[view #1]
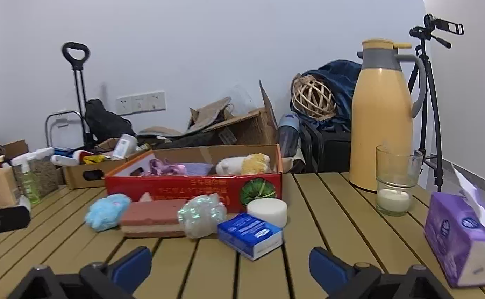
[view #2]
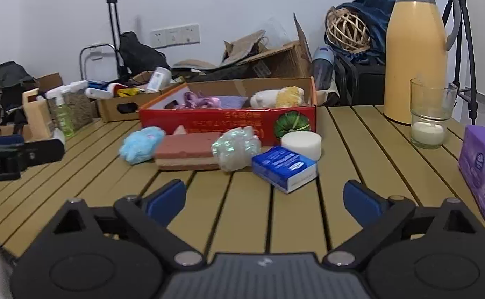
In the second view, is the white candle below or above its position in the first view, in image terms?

above

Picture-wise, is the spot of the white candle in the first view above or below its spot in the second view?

below

